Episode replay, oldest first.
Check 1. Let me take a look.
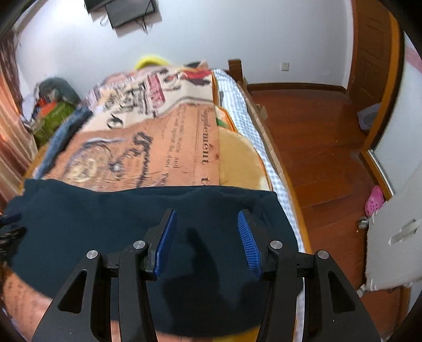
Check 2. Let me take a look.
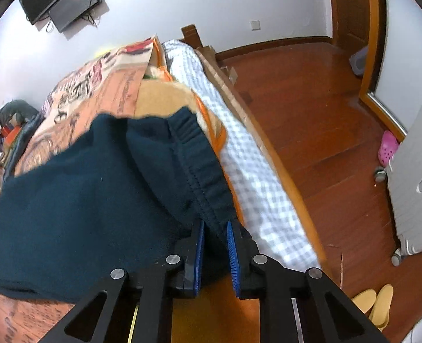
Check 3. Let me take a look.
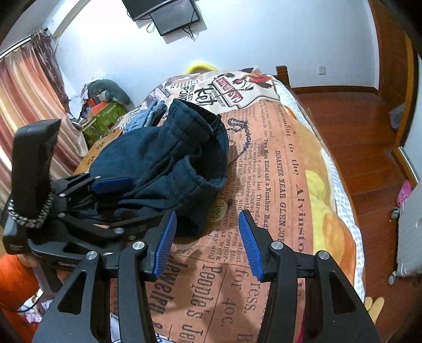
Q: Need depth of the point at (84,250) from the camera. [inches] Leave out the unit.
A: 3.2
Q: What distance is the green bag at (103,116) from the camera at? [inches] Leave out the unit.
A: 55.5
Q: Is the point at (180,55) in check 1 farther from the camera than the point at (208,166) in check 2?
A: yes
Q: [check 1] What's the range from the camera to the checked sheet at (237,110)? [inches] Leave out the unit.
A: 17.5
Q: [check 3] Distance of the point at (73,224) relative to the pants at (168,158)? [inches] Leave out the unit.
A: 5.2
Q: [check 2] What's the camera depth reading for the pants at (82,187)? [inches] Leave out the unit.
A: 4.4
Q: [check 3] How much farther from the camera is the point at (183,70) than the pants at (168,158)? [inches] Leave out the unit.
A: 46.1
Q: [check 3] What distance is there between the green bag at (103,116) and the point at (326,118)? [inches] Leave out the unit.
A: 83.5
